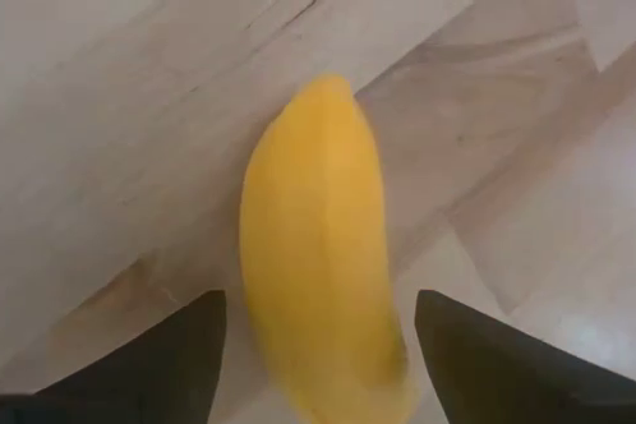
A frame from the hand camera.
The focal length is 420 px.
For a straight-on approach to the banana located at x=322, y=256, what lateral and vertical repositioning does the gripper need first, in cm?
Answer:
left 0.3 centimeters and up 2.2 centimeters
